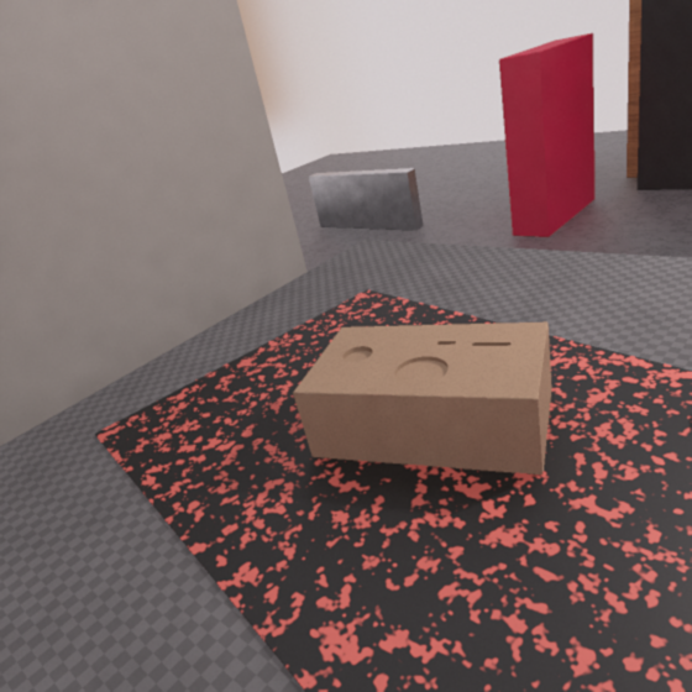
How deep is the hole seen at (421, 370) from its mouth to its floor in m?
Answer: 0.003
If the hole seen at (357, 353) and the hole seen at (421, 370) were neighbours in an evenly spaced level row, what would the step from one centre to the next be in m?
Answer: 0.057
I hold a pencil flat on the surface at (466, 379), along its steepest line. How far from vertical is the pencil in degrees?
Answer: 90
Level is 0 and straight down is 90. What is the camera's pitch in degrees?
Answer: 27
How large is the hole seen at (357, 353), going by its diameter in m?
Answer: 0.022
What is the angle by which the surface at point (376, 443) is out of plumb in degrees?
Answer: 0
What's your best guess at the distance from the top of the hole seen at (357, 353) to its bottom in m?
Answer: 0.004
